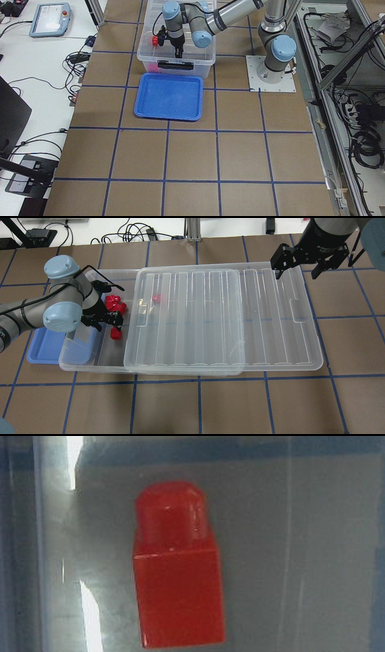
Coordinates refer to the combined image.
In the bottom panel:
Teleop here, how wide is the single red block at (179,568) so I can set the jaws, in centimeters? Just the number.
3.1
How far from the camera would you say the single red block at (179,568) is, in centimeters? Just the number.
18.9
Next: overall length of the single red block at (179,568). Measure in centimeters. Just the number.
6.2
